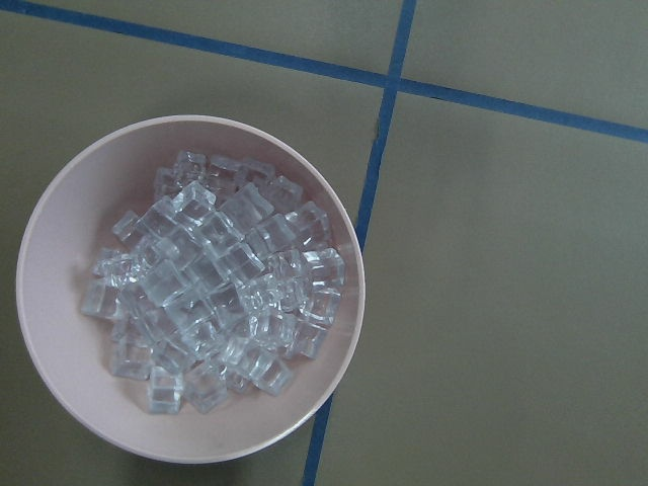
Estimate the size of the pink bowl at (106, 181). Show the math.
Physical size ≈ 20.1 cm
Edge pixels: (190, 115), (190, 462)
Apparent size = 462 - 115 = 347 px
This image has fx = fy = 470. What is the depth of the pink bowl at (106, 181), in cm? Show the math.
Depth = focal length × physical size / apparent size = 470 × 20.1 / 347 = 27.2 cm
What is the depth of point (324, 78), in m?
0.36
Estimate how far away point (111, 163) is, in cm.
28.7
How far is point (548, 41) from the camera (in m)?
0.36
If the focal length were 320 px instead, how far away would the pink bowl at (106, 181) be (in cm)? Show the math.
Depth = focal length × physical size / apparent size = 320 × 20.1 / 347 = 18.5 cm
